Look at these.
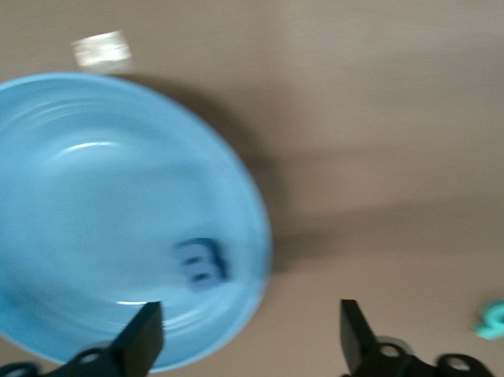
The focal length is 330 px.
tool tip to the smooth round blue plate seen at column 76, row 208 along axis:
0.045 m
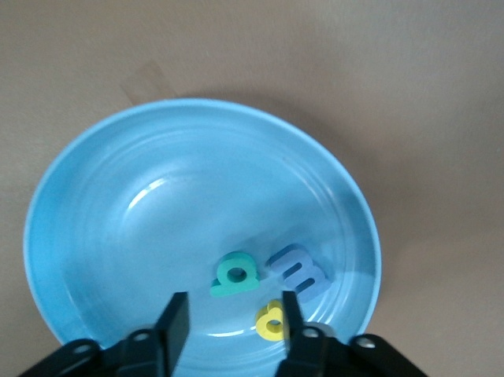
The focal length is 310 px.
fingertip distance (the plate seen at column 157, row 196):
0.076 m
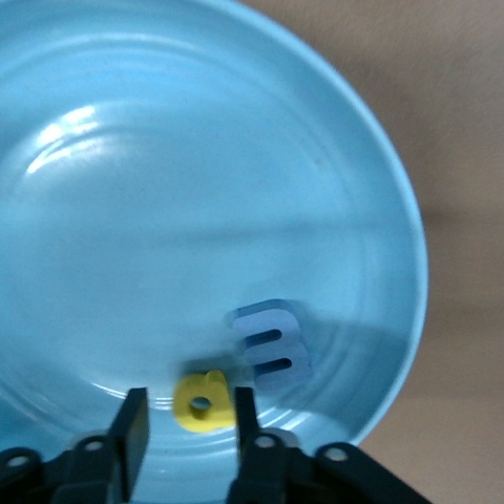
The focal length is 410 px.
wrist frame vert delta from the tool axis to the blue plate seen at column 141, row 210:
0.080 m up
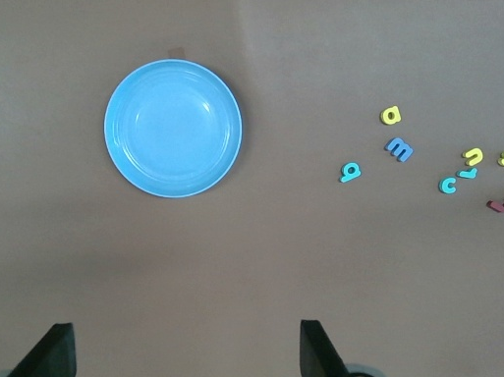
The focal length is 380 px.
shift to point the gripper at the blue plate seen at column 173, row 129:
0.050 m left / 0.109 m up
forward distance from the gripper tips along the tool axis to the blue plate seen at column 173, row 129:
0.414 m
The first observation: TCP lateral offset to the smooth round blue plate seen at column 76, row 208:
0.114 m left
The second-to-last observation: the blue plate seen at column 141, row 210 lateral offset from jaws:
0.017 m left
